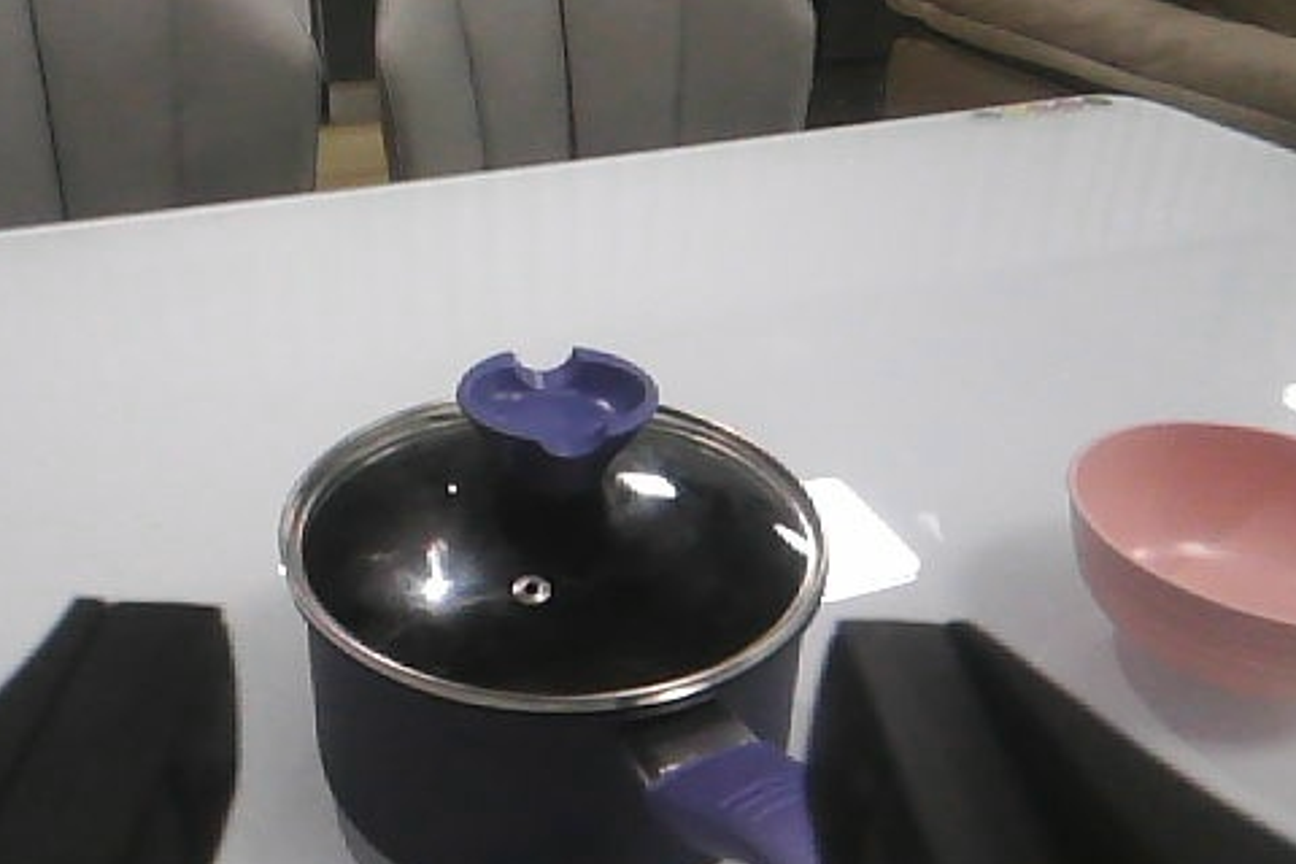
[request] To hold on to the pink bowl located at (1235, 546) with a single half-width crop, which side should I cut away, right or left?
[reply] left
[request] The pink bowl located at (1235, 546) would end up on which side, left or right, if the picture were turned through 180°?
[reply] left
